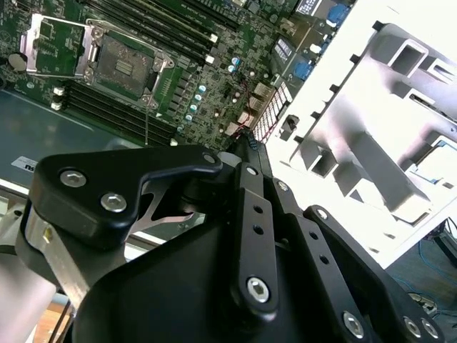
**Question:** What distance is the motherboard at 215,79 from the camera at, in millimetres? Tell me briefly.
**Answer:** The motherboard at 215,79 sits 331 mm from the camera.

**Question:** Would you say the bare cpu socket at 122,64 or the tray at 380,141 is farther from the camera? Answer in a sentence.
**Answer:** For the bare cpu socket at 122,64 versus the tray at 380,141, the deeper object is the tray.

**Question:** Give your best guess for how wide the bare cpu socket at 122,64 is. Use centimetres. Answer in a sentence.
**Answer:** The width of the bare cpu socket at 122,64 is 5.8 cm.

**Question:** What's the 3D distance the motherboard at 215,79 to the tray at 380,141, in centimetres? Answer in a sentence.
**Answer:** The motherboard at 215,79 and the tray at 380,141 sit about 23.8 cm from each other.

